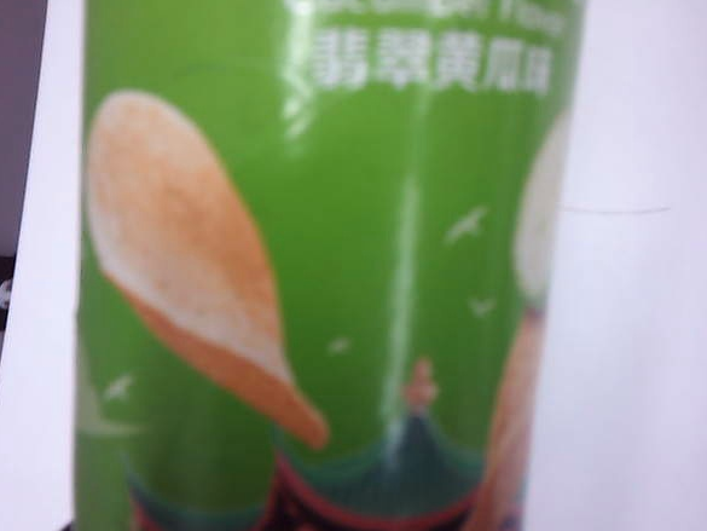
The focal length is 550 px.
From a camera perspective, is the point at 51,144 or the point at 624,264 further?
the point at 51,144

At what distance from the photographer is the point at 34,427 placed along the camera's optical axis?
0.23 m

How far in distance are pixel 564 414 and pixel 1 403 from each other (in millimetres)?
223

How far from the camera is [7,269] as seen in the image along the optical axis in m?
0.62

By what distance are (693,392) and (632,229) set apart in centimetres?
5.2

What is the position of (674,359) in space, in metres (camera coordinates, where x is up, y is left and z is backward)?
(-0.029, -0.098, -0.168)

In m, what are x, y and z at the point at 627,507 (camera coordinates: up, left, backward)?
(-0.075, -0.085, -0.170)

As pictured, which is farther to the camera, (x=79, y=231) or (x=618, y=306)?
(x=79, y=231)

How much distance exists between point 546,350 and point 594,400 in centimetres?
2.1

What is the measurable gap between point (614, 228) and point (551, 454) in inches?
2.94

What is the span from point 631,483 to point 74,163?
0.23m

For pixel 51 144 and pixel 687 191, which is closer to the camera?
pixel 687 191

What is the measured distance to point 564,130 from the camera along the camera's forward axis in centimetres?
17.3

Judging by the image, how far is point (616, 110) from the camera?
0.571ft

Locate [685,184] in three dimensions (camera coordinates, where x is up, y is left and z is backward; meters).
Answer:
(0.025, -0.101, -0.168)

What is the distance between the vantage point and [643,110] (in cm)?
17.2

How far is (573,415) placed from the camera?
175 mm

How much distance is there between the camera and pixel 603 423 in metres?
0.17

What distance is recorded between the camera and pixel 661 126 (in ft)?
0.56

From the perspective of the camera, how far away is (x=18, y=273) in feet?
0.76

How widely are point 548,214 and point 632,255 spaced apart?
0.098 feet
